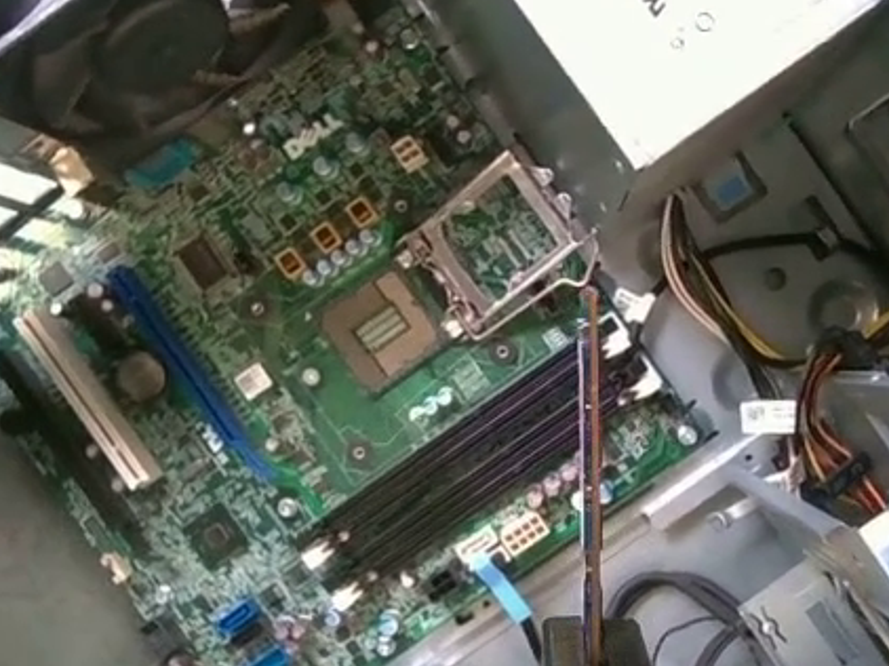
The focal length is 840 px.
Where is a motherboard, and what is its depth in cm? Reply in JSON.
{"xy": [277, 359], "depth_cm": 35.5}
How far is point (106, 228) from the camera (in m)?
0.355
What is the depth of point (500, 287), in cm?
35.2
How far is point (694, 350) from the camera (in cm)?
36.1
